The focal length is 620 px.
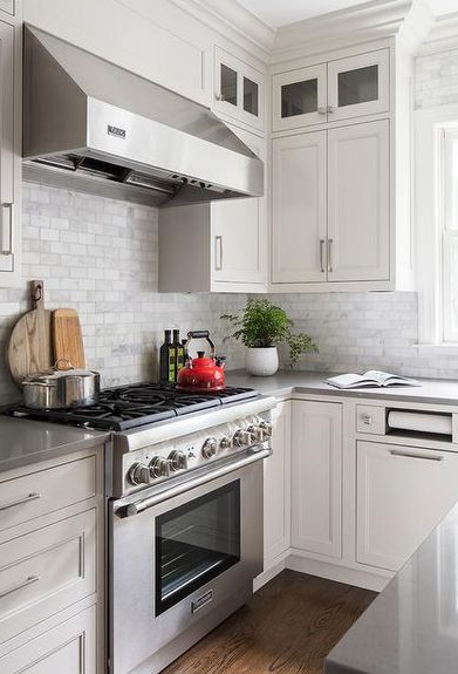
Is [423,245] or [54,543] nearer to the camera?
[54,543]

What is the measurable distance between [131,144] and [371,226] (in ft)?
4.97

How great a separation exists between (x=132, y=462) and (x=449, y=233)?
2.32m

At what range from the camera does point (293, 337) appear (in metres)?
3.79

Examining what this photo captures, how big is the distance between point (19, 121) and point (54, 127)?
0.13 meters

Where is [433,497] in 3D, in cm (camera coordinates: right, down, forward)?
(92, 72, 278)

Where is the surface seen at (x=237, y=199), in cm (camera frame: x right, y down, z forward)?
(4, -69, 314)

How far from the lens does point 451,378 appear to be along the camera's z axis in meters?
3.38

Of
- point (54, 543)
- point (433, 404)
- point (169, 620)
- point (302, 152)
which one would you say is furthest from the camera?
point (302, 152)

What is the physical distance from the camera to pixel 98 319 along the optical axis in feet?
9.33

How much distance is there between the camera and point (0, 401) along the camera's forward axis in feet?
7.84

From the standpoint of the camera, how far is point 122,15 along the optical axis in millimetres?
2467

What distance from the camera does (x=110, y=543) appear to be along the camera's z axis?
201cm

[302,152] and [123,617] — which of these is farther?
[302,152]

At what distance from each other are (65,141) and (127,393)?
112 centimetres

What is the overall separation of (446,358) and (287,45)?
1.90 meters

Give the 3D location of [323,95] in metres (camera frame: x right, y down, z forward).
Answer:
(0.51, -1.29, 3.34)

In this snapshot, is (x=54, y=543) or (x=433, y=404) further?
(x=433, y=404)

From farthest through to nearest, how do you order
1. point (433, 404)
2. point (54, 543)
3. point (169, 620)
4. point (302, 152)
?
point (302, 152) > point (433, 404) > point (169, 620) > point (54, 543)

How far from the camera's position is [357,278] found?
327cm

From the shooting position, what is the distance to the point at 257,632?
102 inches

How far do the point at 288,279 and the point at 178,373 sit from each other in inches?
35.2

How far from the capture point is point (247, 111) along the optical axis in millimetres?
3341
